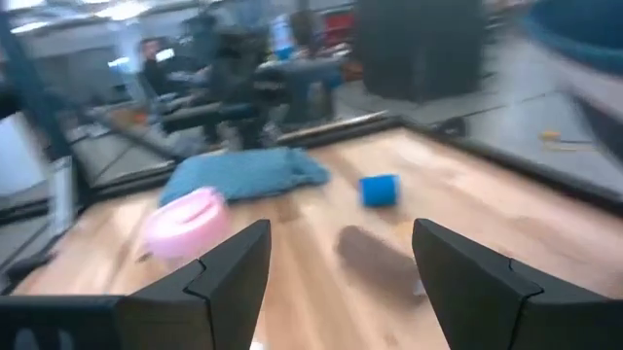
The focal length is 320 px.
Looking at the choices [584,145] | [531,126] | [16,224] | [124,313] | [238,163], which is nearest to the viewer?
[124,313]

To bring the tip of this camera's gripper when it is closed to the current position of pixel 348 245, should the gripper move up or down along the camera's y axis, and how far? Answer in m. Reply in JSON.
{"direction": "down", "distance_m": 0.056}

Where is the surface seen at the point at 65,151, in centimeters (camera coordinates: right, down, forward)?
(-49.5, -5.3, 62.8)

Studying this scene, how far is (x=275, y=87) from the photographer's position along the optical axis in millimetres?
545

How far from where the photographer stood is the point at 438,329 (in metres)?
0.268

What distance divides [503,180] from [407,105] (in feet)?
12.276

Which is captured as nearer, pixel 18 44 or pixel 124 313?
pixel 124 313

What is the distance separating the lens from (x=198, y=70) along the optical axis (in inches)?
19.50

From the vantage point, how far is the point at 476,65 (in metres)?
3.788

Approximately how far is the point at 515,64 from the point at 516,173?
421.1cm

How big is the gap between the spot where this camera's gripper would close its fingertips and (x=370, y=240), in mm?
239

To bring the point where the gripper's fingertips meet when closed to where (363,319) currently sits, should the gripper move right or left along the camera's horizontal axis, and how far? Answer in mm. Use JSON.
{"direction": "right", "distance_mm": 37}

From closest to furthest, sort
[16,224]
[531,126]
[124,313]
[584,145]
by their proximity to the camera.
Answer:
[124,313], [16,224], [584,145], [531,126]

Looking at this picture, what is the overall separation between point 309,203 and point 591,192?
1.226ft

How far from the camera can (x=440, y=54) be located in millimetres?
3785

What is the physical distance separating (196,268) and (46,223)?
0.744 metres

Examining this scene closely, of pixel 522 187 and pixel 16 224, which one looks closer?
pixel 522 187

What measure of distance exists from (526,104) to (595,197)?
3.721 metres

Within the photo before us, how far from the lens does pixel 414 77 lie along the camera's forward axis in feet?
12.931

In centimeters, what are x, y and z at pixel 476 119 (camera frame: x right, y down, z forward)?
(171.7, -61.3, 328.6)

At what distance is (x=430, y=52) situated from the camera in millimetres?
3797

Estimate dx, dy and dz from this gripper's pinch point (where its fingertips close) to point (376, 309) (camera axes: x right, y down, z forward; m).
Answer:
(0.050, 0.106, 0.188)

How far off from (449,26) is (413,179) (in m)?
3.862

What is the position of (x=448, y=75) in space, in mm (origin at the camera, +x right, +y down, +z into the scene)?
(1670, -1257, 3859)

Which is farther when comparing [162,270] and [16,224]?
[16,224]

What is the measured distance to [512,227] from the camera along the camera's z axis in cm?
36.9

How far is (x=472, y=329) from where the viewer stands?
0.073 m
